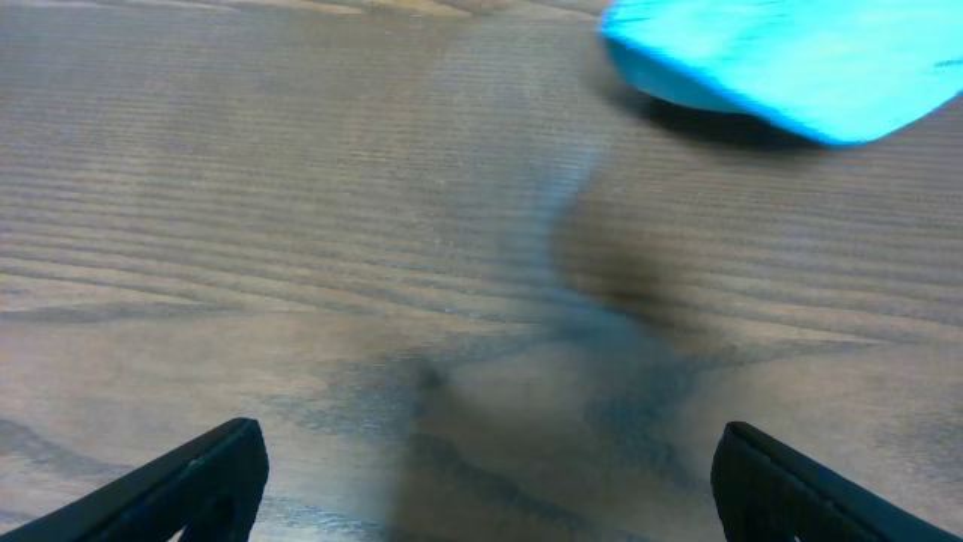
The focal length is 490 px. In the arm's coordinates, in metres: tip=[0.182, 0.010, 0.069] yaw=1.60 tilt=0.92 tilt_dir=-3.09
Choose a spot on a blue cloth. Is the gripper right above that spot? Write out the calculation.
Blue cloth: pixel (713, 62)
Where the gripper would land: (487, 475)
Gap right in the image ≈ 0.084 m
Gap up in the image ≈ 0.139 m
Image right, in the arm's axes = (cos(yaw), sin(yaw)) = (cos(1.60), sin(1.60)) = (-0.029, 1.000)
Image up, in the arm's axes = (-sin(yaw), cos(yaw)) = (-1.000, -0.029)
Move = gap right × image right + gap up × image up = 0.084 × (-0.029, 1.000) + 0.139 × (-1.000, -0.029) = (-0.141, 0.080) m
Goal = tip + move = (0.182, 0.010) + (-0.141, 0.080) = (0.041, 0.090) m
Length of the move = √((-0.141)² + 0.080²) = 0.162 m
Lined up (within 0.02 m)? 0.162 ≥ 0.02, so no
